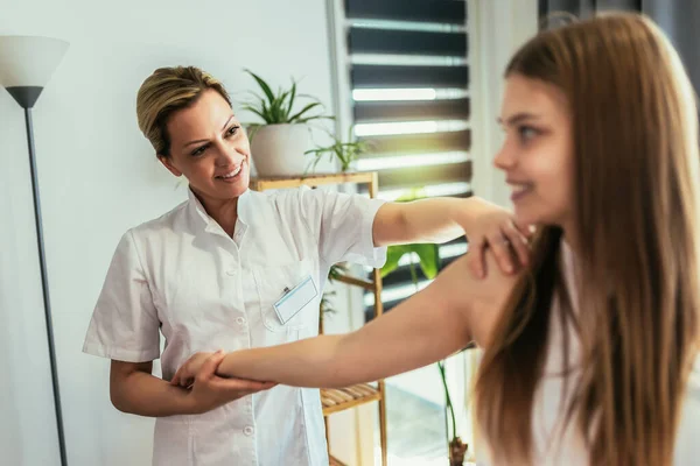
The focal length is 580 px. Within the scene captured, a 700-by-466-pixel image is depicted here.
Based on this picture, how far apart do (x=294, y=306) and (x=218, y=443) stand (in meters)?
0.36

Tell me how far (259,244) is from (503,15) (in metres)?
2.11

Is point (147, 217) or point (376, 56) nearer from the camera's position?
point (147, 217)

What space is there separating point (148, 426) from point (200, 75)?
1531 millimetres

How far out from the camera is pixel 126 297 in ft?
4.42

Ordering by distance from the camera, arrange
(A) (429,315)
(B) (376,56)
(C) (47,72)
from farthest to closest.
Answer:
(B) (376,56), (C) (47,72), (A) (429,315)

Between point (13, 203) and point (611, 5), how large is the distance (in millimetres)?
2320

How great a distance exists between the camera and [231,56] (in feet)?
7.73

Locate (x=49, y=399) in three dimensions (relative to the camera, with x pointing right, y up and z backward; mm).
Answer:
(-1089, -603, -2109)

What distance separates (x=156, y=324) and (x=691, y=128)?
3.87ft

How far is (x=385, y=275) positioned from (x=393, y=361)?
5.48 feet

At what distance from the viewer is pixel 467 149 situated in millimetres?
3082

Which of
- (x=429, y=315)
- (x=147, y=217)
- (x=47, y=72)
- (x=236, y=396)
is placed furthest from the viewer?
(x=147, y=217)

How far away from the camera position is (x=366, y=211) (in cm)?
141

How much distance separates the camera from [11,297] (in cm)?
202

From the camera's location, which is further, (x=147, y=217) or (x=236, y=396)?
(x=147, y=217)

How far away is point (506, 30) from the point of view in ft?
9.54

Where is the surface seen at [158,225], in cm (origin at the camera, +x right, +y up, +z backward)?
(-47, 2, -142)

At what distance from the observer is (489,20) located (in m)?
3.00

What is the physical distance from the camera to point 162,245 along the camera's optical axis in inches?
54.6

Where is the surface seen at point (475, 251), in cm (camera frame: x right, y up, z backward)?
(21, -3, -98)

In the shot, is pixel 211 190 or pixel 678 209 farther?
pixel 211 190

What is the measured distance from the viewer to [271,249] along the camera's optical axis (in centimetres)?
142
